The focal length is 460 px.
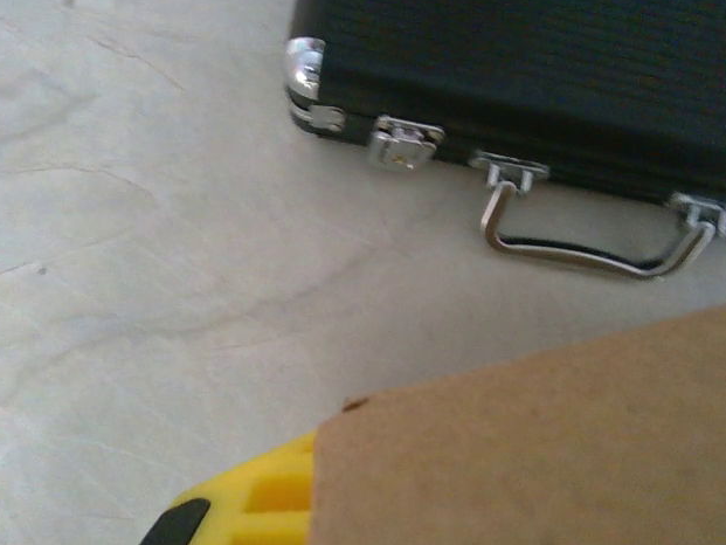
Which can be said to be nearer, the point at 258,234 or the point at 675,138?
the point at 675,138

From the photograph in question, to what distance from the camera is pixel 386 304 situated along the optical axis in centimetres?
22.2

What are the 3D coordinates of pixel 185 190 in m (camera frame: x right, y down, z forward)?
(-0.085, -0.039, 0.217)

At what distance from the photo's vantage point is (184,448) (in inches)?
8.13

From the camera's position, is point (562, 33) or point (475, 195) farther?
point (475, 195)

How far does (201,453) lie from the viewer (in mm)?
207

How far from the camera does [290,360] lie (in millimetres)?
215

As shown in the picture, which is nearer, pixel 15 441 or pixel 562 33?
pixel 562 33

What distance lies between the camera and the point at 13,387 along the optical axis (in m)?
0.20

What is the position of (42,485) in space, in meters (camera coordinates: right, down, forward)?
(-0.143, 0.095, 0.199)

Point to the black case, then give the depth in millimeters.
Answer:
(512, 66), 170 millimeters

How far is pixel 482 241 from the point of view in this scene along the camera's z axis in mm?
230

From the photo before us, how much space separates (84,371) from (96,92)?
0.434ft

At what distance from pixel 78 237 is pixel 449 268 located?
0.18 meters

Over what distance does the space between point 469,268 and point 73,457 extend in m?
0.20

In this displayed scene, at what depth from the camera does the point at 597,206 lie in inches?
9.30

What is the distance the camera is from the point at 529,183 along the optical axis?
20.2 cm

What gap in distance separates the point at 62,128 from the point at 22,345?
0.10 metres
